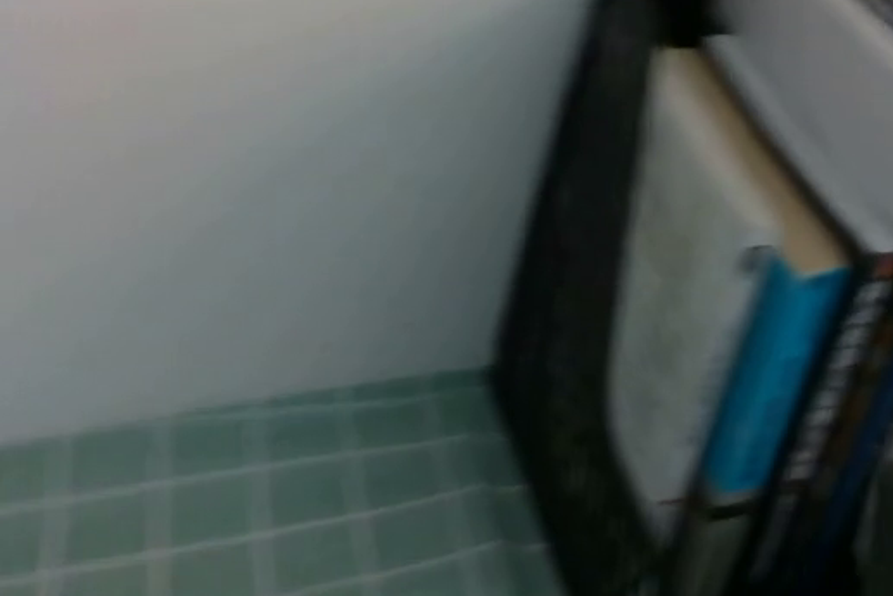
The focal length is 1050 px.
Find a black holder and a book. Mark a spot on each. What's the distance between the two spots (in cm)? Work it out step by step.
Black holder: pixel (650, 2), depth ~ 46.6 cm
Book: pixel (703, 235), depth ~ 41.2 cm
Gap in the image plane ~ 10.6 cm
Depth gap = 46.6 - 41.2 = 5.4 cm
Total distance = sqrt(gap in the image plane**2 + depth gap**2) = sqrt(10.6**2 + 5.4**2) = 11.9 cm
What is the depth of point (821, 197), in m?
0.39
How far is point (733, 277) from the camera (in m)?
0.39
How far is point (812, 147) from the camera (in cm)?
42.3
